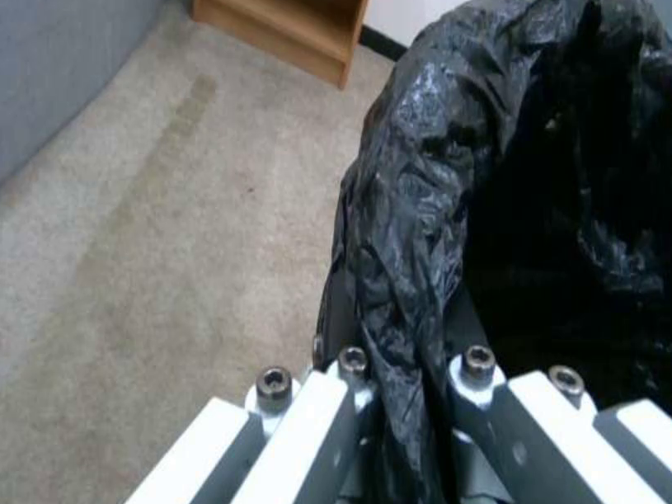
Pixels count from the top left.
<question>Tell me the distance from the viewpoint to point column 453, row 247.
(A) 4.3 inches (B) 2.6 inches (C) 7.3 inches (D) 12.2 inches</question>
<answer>A</answer>
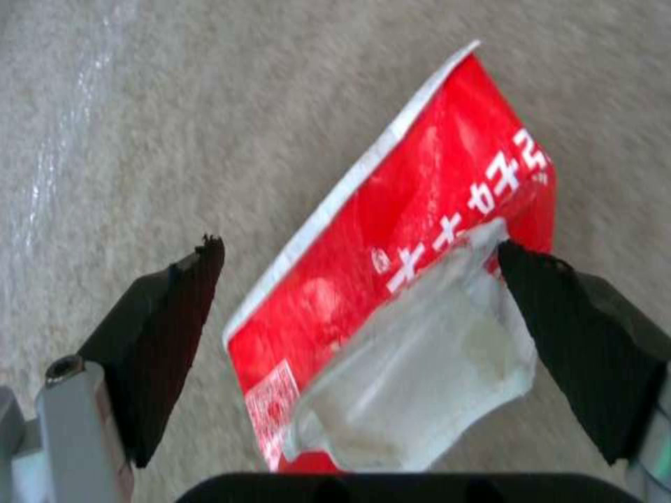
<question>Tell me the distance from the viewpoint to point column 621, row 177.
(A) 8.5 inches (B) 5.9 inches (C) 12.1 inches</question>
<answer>B</answer>
